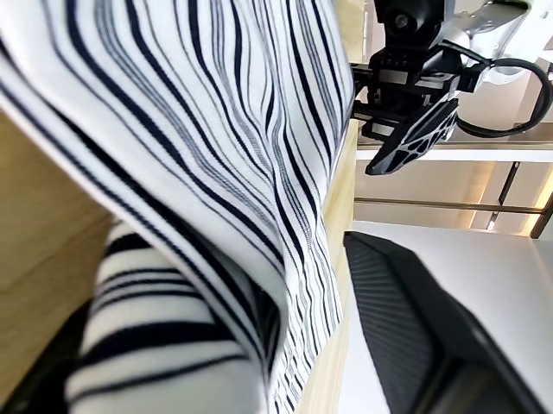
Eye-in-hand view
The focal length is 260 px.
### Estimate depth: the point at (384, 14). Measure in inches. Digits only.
7.5

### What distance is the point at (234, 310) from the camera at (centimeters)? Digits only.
7.8

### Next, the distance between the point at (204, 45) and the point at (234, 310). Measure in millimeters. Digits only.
79

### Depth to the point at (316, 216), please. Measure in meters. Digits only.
0.162

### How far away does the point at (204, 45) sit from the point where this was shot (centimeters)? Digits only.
7.7

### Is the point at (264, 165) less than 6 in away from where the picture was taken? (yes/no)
yes

